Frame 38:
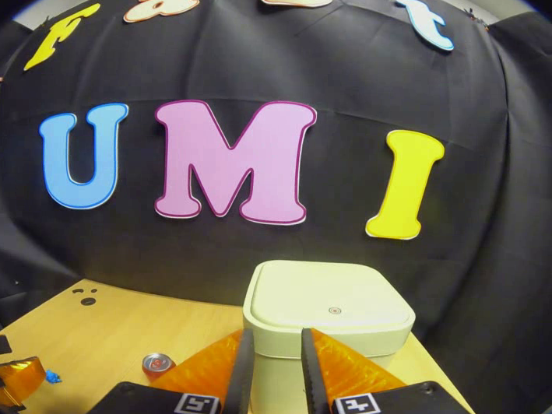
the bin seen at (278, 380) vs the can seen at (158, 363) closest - the bin
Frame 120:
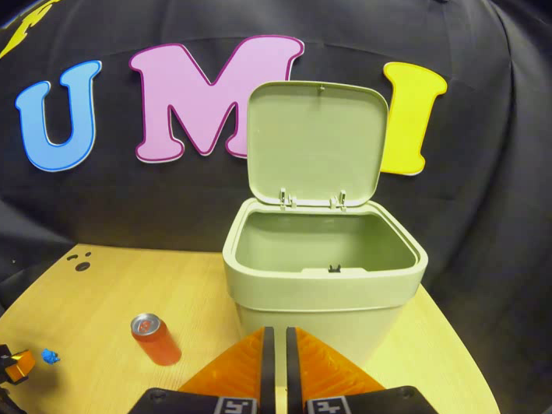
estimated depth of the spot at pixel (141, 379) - 28.9 centimetres
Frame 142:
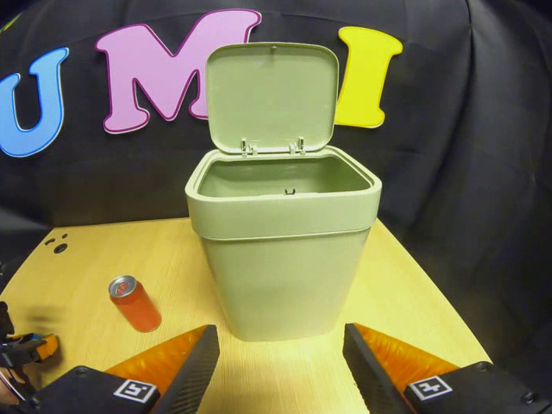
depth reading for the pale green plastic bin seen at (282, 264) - 26.2 centimetres
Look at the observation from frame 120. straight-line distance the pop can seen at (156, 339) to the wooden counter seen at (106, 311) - 26.2 centimetres
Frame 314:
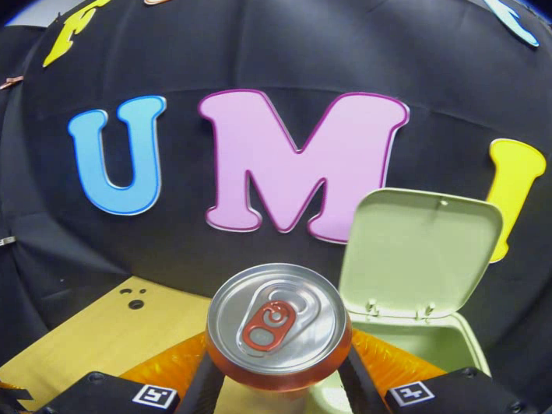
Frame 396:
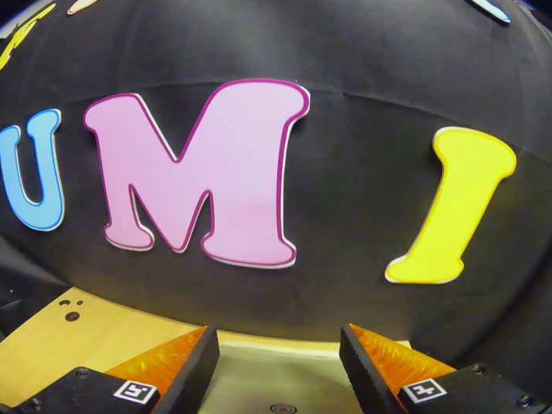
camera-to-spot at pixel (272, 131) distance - 29.1 centimetres
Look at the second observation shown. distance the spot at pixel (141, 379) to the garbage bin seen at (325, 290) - 39.4 centimetres
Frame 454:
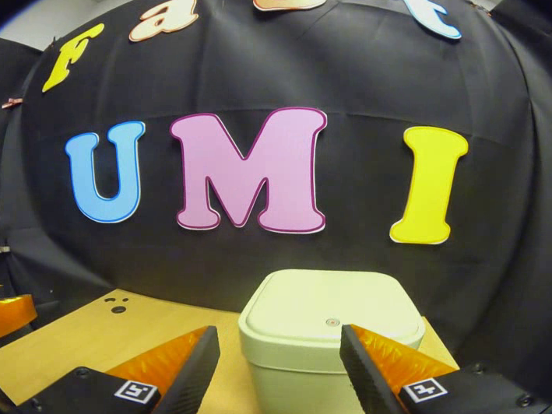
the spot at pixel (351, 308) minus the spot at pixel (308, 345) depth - 6.1 centimetres
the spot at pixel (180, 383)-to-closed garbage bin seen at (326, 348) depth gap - 11.6 centimetres
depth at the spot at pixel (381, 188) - 48.7 centimetres
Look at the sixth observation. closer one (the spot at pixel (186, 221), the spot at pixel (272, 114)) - the spot at pixel (272, 114)
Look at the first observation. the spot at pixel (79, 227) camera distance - 56.8 centimetres
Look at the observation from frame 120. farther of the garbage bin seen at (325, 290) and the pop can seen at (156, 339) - the pop can
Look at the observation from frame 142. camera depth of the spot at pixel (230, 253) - 24.9 centimetres
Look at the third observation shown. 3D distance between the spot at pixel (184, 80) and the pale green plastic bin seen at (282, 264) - 44.3 centimetres
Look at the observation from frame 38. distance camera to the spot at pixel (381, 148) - 50.6 centimetres
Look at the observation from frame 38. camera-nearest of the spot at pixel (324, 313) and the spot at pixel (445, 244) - the spot at pixel (324, 313)
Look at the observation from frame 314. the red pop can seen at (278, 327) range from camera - 8.1 centimetres
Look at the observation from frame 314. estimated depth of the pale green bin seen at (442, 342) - 25.7 centimetres
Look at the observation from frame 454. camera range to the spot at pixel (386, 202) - 49.3 centimetres
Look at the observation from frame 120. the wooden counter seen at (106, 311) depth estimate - 44.2 centimetres
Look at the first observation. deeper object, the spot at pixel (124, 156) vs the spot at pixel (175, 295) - the spot at pixel (175, 295)
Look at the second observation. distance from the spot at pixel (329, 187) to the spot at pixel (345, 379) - 31.0 centimetres
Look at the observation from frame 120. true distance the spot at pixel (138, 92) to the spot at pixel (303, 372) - 56.0 centimetres
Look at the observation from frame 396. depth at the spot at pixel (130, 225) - 37.5 centimetres
